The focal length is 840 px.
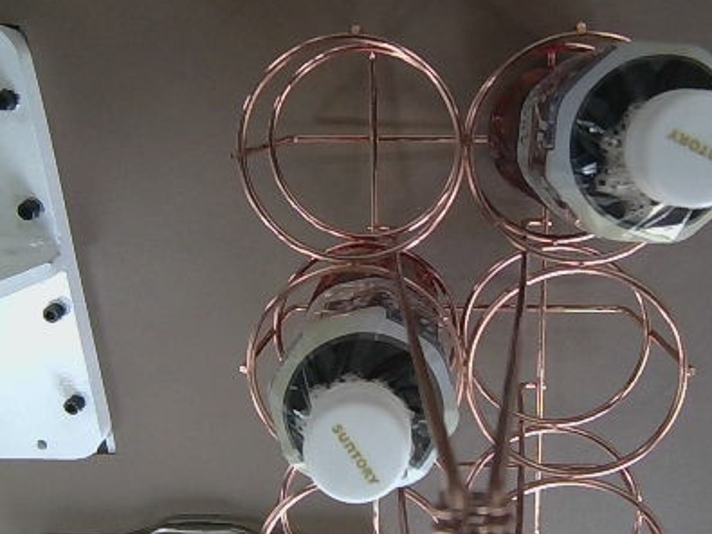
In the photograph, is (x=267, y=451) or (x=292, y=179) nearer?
(x=292, y=179)

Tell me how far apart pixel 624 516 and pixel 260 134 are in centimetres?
31.0

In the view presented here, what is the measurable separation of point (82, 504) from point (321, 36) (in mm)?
344

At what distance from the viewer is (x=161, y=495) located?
0.55 metres

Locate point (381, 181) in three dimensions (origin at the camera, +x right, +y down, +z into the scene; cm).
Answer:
(1.4, -4.6, 45.1)

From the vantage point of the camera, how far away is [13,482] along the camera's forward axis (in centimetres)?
56.4

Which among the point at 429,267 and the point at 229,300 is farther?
the point at 229,300

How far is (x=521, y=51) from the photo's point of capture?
41.0 cm

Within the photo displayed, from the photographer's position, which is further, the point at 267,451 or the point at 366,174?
the point at 267,451

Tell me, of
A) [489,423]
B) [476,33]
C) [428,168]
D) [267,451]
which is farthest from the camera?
[267,451]

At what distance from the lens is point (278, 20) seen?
430 mm

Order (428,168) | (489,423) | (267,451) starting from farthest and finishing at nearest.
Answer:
(267,451) > (489,423) > (428,168)

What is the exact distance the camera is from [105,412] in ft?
1.74

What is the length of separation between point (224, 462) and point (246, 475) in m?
0.02

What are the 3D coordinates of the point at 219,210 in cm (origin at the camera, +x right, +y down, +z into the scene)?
(-7.6, -3.2, 47.1)

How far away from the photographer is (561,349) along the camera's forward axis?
46.7 centimetres

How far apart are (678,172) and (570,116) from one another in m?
0.04

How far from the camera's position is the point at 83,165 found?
477 millimetres

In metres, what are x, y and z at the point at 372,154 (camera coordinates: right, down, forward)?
(0.009, -0.060, 0.444)

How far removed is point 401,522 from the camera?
1.713ft

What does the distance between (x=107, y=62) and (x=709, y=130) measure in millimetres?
330

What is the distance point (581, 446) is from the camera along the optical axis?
485 millimetres

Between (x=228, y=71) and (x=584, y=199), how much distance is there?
0.810 ft
